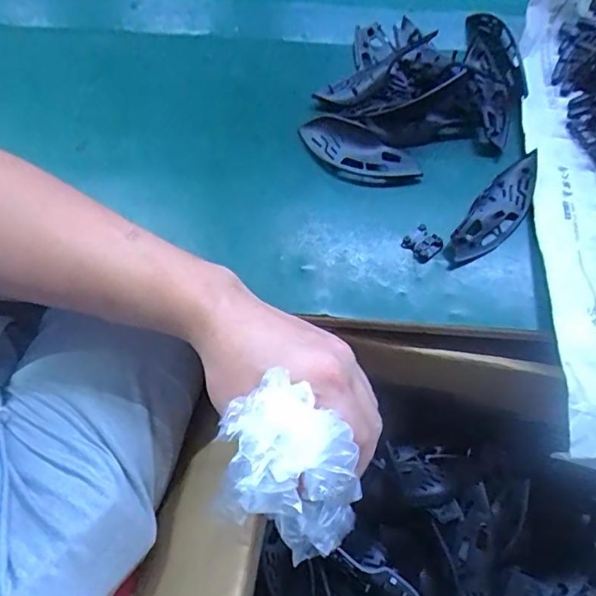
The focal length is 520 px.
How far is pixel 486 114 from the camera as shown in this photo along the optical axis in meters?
0.437

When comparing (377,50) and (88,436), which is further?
(377,50)

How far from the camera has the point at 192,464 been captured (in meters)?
0.438

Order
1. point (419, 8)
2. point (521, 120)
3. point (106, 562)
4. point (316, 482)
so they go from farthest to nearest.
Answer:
point (419, 8), point (521, 120), point (106, 562), point (316, 482)

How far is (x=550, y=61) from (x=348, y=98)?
0.209 m

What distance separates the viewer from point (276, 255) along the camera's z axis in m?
0.403

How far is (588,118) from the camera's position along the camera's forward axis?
436mm

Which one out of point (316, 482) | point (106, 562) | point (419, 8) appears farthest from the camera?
point (419, 8)

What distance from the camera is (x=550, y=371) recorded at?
1.235 ft

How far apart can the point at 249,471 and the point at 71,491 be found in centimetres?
17.7

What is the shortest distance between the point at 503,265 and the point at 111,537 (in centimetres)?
35.1

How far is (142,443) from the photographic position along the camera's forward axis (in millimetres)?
408

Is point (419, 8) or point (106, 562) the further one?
point (419, 8)

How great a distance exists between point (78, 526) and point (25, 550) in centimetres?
3.5

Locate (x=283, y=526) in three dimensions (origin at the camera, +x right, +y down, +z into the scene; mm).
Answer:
(-9, 137, 308)

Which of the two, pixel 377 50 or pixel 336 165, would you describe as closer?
pixel 336 165

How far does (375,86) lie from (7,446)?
16.21 inches

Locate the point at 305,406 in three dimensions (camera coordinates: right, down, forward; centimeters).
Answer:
(0.4, 6.0, 28.5)

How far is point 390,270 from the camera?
390mm

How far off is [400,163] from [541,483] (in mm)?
331

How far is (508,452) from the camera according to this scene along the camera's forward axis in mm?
499

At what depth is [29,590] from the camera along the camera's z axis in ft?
1.115

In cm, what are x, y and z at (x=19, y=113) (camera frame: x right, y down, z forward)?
(-25.2, -16.7, 46.7)
